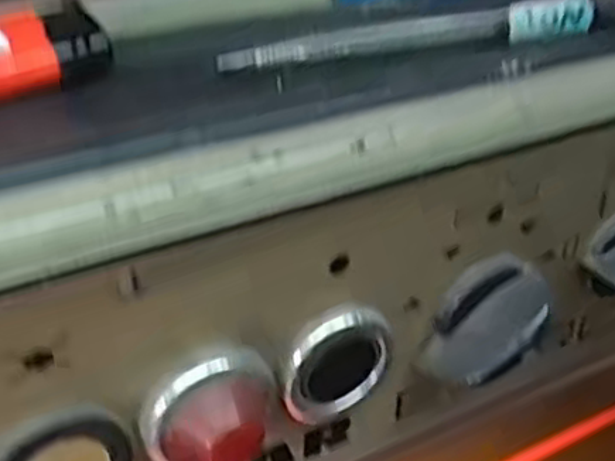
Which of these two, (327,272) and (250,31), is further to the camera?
(250,31)

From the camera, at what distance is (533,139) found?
0.825 feet

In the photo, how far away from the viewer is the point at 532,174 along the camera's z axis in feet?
0.846

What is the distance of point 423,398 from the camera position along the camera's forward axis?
0.283 metres

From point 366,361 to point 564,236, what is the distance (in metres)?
0.078

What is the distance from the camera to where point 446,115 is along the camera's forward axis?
9.41 inches

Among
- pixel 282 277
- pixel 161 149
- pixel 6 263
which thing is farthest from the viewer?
pixel 282 277

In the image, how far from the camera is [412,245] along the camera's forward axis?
0.249 metres

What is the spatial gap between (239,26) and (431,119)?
0.066 metres

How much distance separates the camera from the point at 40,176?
0.653ft

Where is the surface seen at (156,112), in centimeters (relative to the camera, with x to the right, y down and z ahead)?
(-3.6, -2.8, 22.6)

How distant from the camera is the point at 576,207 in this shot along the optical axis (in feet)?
0.918

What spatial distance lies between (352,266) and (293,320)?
0.021 meters

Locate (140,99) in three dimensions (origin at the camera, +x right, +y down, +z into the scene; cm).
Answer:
(-4.0, -3.1, 22.8)

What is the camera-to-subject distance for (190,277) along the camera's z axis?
216mm

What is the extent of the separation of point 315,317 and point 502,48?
3.71 inches

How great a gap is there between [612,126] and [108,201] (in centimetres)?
15.1

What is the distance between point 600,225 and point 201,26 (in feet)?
0.449

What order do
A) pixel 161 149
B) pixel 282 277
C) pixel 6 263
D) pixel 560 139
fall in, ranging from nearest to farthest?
pixel 6 263, pixel 161 149, pixel 282 277, pixel 560 139

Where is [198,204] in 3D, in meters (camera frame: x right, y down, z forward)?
(-0.024, -0.006, 0.208)

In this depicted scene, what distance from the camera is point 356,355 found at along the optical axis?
25.4 centimetres

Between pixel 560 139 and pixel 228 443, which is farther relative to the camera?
pixel 560 139
